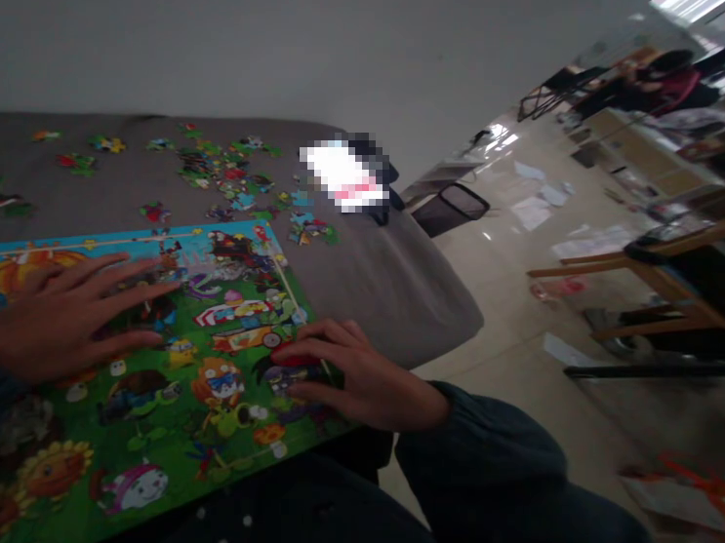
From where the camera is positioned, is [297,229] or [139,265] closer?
[139,265]

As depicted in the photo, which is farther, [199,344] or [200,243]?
[200,243]

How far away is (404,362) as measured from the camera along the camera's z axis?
1.254 feet

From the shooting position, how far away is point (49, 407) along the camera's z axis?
0.642 feet

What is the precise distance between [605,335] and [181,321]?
6.870 ft

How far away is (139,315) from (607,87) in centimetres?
581.5

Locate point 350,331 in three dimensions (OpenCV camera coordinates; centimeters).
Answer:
(-1.4, 7.6, 32.0)

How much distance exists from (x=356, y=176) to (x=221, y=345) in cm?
39.1

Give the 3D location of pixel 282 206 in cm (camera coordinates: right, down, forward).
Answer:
(-10.5, -11.6, 39.9)

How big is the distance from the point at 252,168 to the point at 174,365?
338 millimetres

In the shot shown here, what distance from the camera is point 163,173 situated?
0.326m

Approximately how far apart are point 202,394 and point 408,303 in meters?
0.266

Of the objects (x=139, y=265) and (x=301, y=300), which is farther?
(x=301, y=300)

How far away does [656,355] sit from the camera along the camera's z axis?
2.116 metres

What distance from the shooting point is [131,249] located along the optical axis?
0.272m

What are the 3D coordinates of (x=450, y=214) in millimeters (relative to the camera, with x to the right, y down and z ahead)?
(352, -328, 1437)

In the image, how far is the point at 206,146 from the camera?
37.7 cm

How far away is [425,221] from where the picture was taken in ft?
4.944

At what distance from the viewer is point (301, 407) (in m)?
0.293

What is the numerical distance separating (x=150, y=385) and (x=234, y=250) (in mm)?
188

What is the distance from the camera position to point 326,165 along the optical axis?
1.572ft

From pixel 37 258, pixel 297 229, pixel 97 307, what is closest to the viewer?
pixel 97 307

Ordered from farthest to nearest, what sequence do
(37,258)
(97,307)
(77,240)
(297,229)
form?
(297,229) → (77,240) → (37,258) → (97,307)
